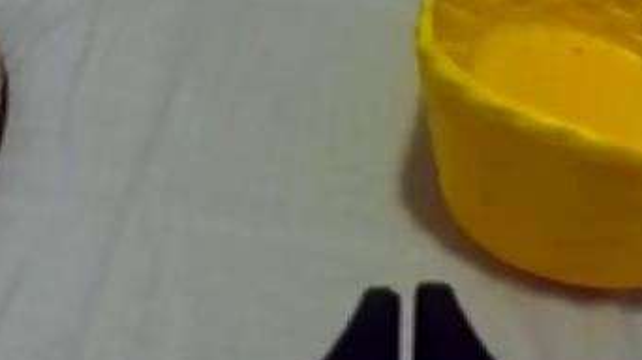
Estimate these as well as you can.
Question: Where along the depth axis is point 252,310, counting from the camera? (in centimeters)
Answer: Its depth is about 29.2 centimeters.

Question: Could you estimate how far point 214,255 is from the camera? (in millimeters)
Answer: 308 millimeters or so.

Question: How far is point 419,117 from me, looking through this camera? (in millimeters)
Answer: The camera is 368 millimeters from point 419,117.

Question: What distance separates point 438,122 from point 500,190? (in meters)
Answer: I get 0.034 meters.

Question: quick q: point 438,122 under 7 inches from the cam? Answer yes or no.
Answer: No.

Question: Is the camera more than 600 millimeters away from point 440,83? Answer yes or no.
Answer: No.

